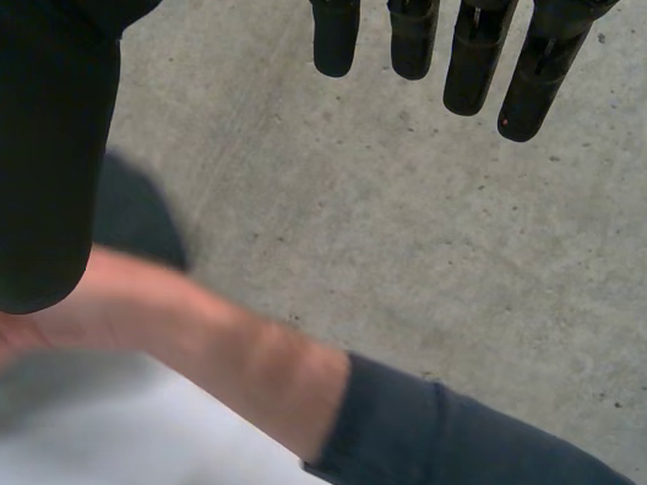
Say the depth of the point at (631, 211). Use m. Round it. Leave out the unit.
0.61
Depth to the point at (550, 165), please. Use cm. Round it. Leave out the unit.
62
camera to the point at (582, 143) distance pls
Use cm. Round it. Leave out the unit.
61
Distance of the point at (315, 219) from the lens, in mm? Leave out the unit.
691
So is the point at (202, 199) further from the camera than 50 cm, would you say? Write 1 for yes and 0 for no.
1
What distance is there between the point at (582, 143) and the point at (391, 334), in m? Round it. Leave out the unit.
0.35
